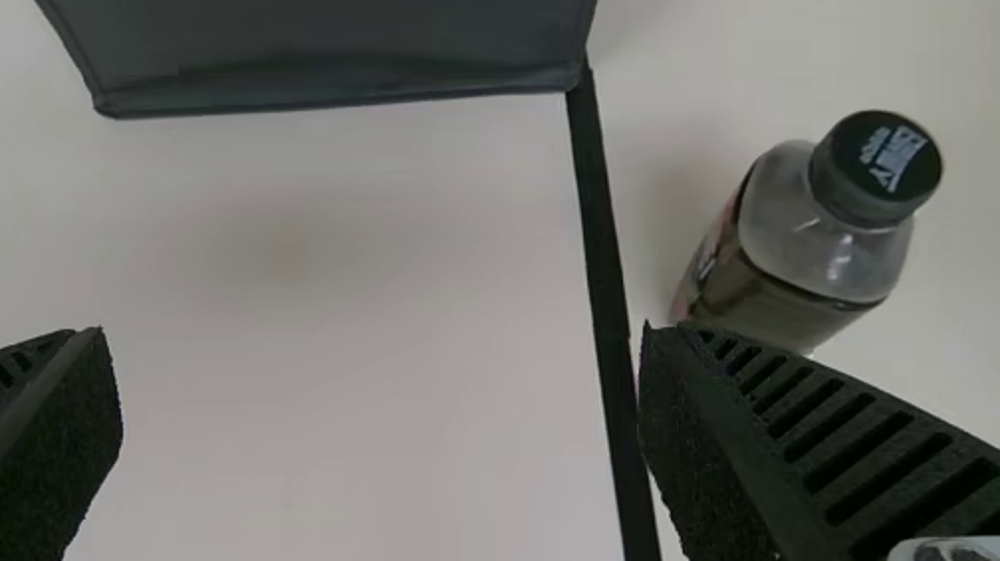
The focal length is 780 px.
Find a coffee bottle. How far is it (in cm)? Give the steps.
Position in the image: (774, 246)
Opposite edges: (735, 196), (904, 266)
Apparent span = √((904 - 735)² + (266 - 196)²) = 183 px
Actual span ≈ 6.7 cm
Depth = focal length × actual span / apparent span = 780 × 6.7 / 183 = 28.6 cm
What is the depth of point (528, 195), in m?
0.447
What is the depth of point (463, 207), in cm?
44.4
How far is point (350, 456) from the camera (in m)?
0.388
